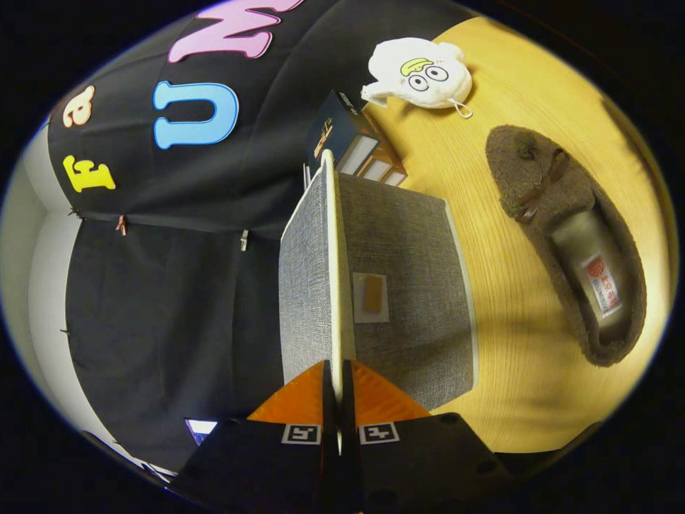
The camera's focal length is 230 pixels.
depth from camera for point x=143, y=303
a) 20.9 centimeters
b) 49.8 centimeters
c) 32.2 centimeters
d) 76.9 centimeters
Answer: d) 76.9 centimeters
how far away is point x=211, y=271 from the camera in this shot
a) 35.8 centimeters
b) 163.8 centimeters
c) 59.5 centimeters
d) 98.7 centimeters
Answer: d) 98.7 centimeters
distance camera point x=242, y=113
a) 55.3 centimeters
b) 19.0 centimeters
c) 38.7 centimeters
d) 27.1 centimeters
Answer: a) 55.3 centimeters
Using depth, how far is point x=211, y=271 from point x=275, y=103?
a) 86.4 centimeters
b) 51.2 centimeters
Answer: a) 86.4 centimeters
